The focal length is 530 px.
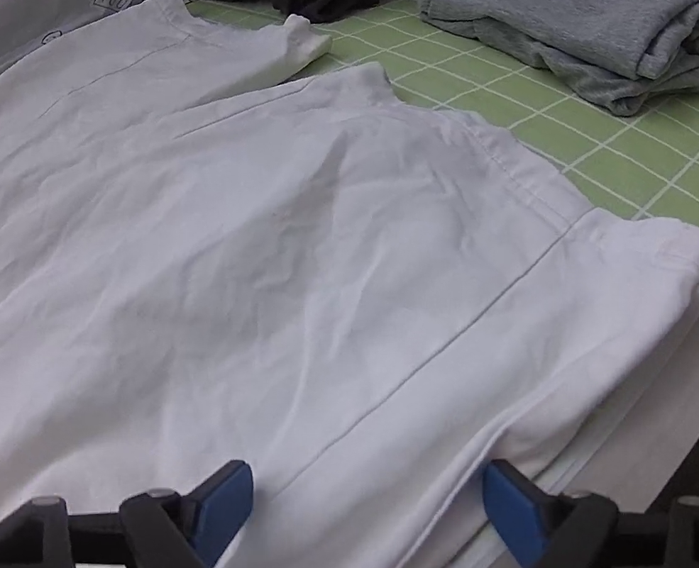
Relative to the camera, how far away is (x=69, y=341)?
19.5 centimetres

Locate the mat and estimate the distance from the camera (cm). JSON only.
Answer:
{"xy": [666, 145], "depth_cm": 28.1}

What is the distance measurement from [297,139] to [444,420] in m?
0.155

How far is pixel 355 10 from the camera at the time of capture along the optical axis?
1.523 feet

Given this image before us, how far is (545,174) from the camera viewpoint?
0.245 m

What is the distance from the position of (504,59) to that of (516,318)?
0.262m

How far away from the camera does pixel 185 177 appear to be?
0.253 metres

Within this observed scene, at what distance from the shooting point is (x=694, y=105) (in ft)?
1.040

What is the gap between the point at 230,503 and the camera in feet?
0.392

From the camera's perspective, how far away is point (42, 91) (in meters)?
0.427

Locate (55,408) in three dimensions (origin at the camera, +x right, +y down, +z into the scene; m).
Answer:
(-0.111, 0.044, 0.174)

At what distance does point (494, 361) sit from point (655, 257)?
0.275ft

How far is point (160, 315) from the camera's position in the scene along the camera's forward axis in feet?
0.630

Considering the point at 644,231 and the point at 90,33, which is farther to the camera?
the point at 90,33

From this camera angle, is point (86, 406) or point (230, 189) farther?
point (230, 189)

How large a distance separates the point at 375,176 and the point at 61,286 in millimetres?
154

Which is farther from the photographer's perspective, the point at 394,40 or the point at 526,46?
the point at 394,40

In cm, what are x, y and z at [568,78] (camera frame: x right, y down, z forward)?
(14.8, -14.5, 32.4)

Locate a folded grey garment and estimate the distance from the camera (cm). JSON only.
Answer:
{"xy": [595, 23], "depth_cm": 31.9}
